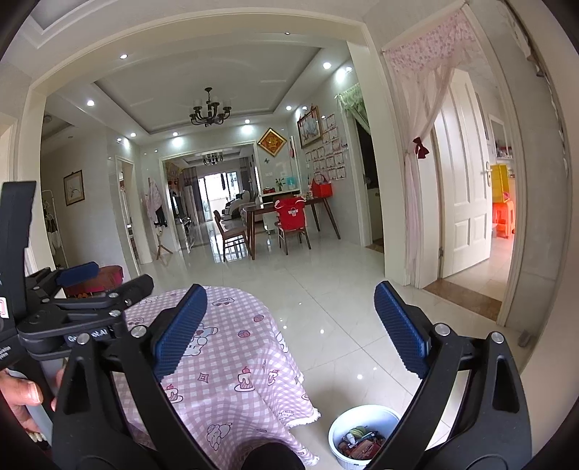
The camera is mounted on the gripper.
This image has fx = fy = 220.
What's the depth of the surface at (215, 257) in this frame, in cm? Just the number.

374.5

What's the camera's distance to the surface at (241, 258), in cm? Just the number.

349.4

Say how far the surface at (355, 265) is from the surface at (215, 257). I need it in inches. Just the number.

95.0

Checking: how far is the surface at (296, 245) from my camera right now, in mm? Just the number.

3737

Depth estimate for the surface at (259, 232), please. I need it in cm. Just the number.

503.5

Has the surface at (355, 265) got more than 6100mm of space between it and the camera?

No.

